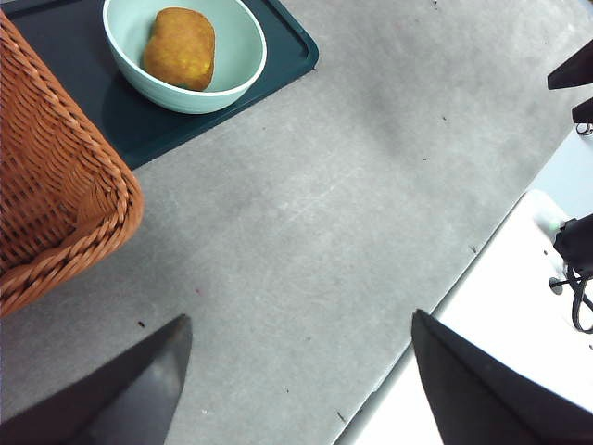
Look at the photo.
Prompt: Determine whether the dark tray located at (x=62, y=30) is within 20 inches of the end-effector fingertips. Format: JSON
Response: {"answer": true}

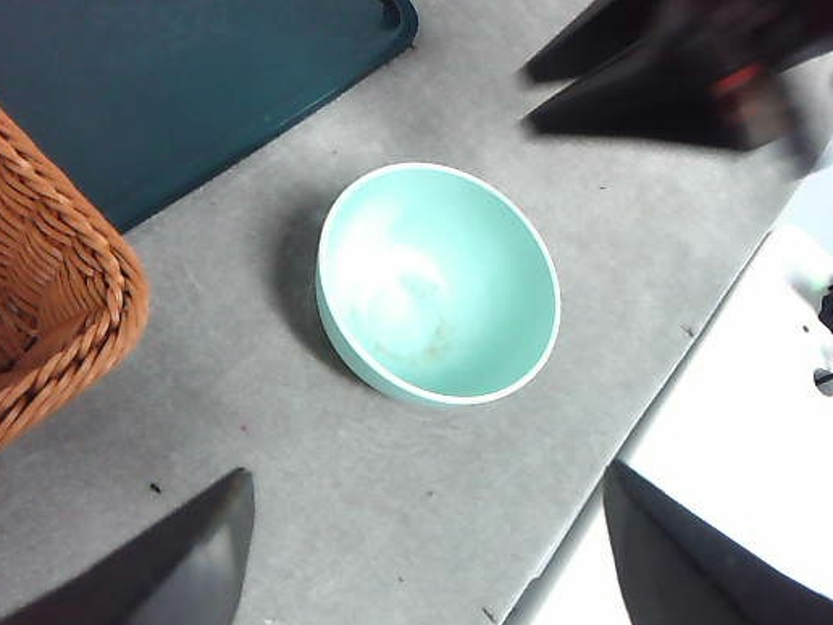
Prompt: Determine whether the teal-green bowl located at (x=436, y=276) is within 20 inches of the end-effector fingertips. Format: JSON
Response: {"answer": true}

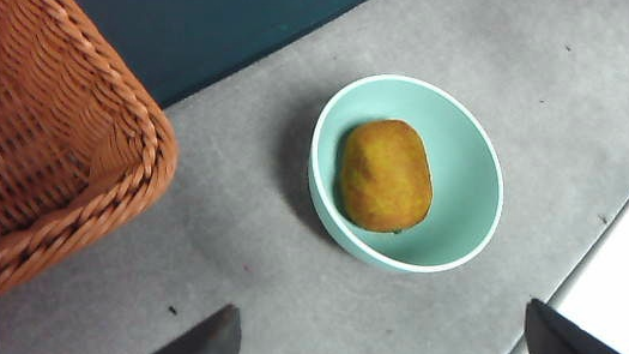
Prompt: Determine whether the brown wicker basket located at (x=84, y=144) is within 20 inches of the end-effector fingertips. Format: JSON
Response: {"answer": true}

